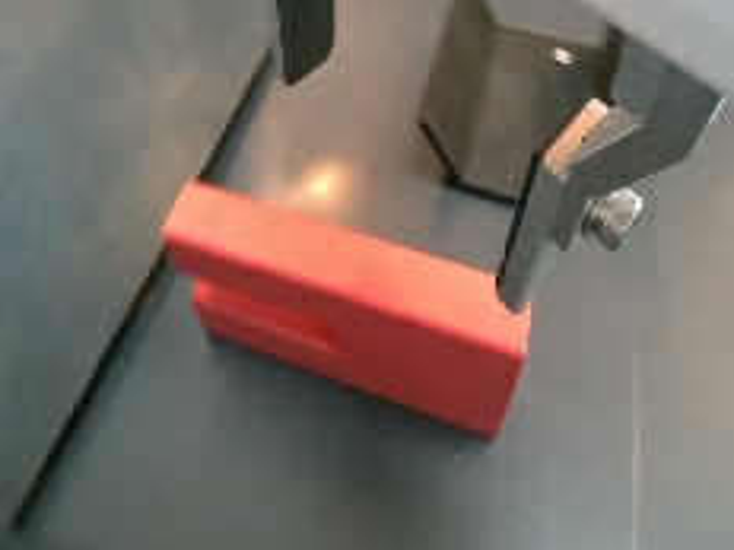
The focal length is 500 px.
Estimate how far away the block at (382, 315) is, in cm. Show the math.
Real size: about 14.7 cm
Edge pixels: (165, 235), (520, 367)
Apparent size = sqrt((520 - 165)^2 + (367 - 235)^2) = 379 px
Distance = focal length * real size / apparent size = 500 * 14.7 / 379 = 19.4 cm
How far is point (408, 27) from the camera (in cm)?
37.0
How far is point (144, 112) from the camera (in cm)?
27.8
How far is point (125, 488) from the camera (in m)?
0.222
